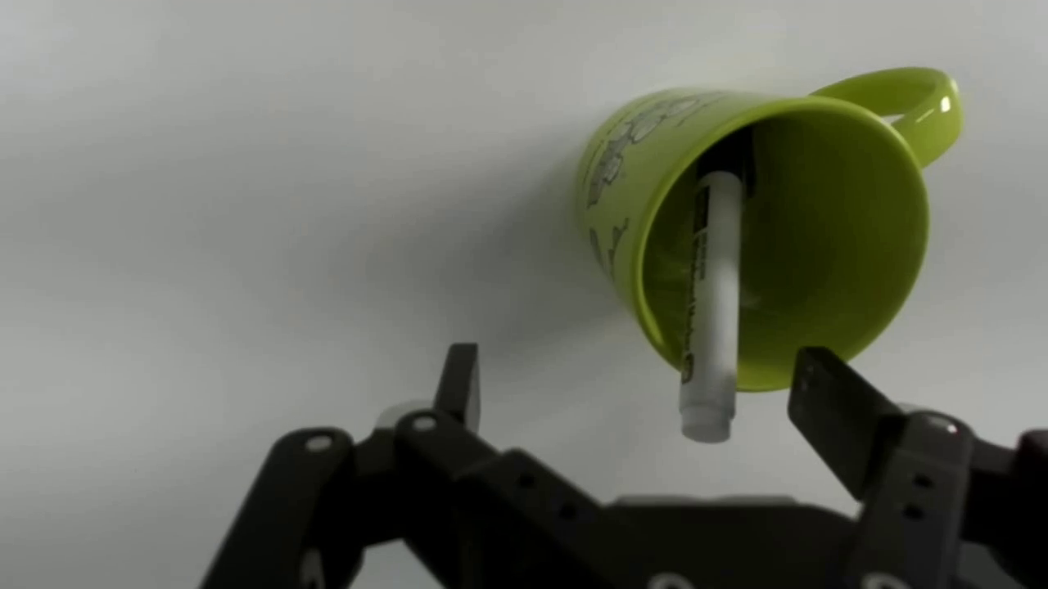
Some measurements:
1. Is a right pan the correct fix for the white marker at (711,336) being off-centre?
Yes.
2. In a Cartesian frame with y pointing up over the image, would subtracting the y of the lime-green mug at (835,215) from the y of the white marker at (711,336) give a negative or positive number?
Negative.
